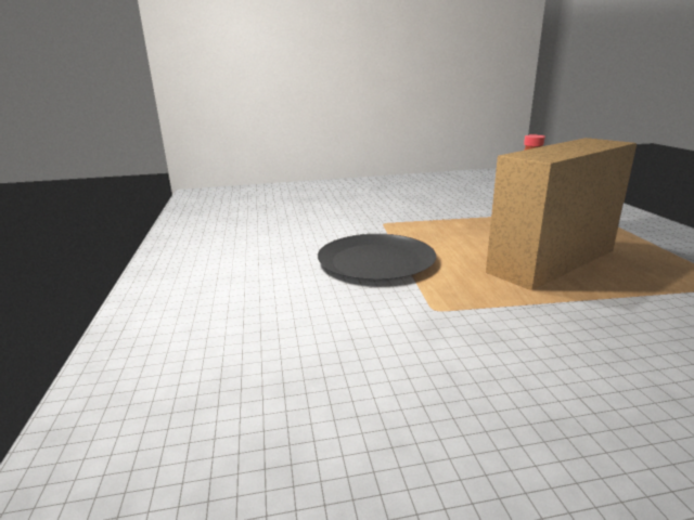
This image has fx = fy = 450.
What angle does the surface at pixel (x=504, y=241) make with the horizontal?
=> Roughly 90°.
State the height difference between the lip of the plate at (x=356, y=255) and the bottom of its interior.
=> Roughly 1.2 centimeters.
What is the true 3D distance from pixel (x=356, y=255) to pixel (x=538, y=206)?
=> Roughly 29.5 centimeters.
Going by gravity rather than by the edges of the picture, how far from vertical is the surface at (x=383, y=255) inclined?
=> Roughly 90°.
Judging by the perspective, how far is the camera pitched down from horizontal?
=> Roughly 23°.
